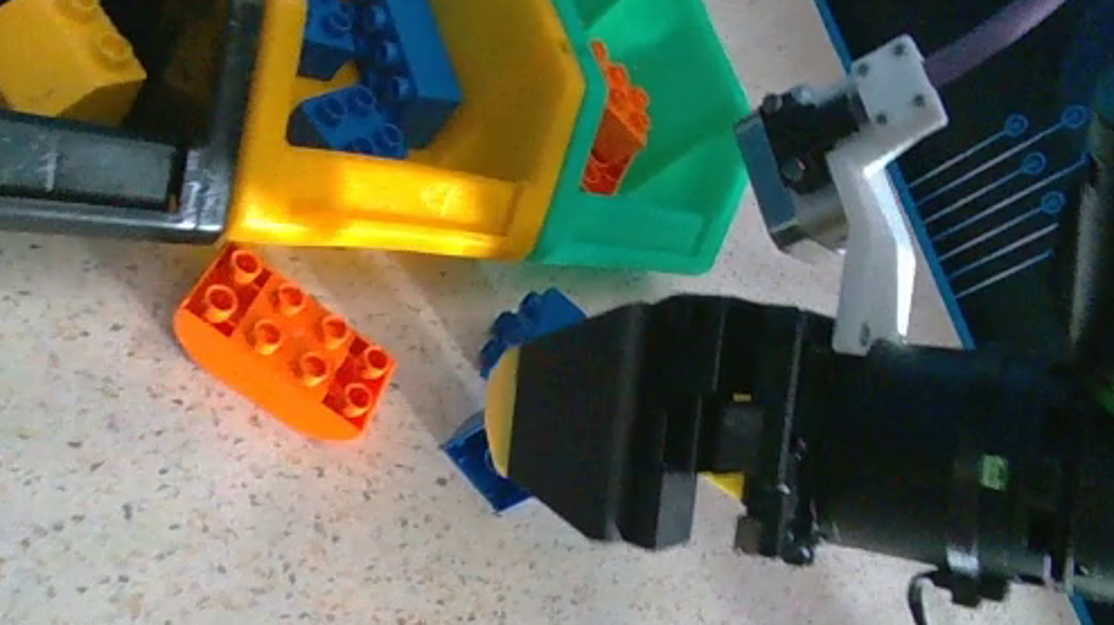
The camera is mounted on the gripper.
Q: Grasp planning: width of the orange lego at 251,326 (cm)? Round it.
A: 4 centimeters
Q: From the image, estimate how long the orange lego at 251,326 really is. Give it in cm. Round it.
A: 6 centimeters
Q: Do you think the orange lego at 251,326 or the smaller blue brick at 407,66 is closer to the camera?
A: the orange lego
